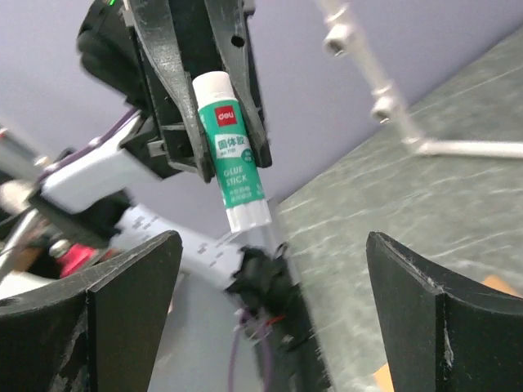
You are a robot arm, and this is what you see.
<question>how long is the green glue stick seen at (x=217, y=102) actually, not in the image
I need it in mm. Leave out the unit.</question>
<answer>75</answer>
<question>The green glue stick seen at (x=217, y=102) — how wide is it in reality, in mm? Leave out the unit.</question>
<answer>18</answer>
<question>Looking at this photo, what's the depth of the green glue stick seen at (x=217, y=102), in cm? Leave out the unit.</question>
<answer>16.1</answer>
